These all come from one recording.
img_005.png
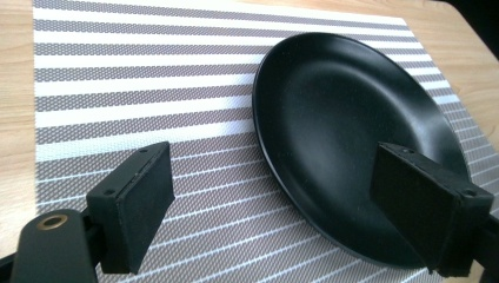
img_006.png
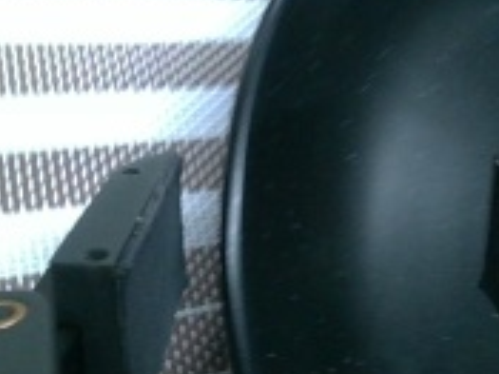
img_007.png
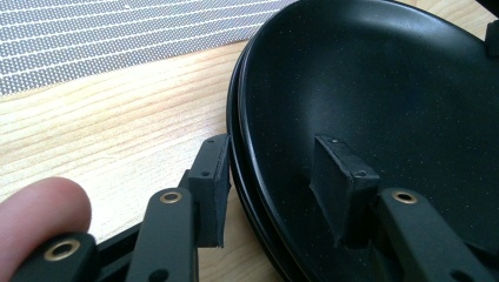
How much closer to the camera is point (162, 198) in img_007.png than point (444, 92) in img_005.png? 26.6 centimeters
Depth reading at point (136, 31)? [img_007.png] 17.2 centimeters
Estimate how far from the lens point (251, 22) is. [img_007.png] 20.6 centimeters
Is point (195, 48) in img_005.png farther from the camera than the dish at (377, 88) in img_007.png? yep
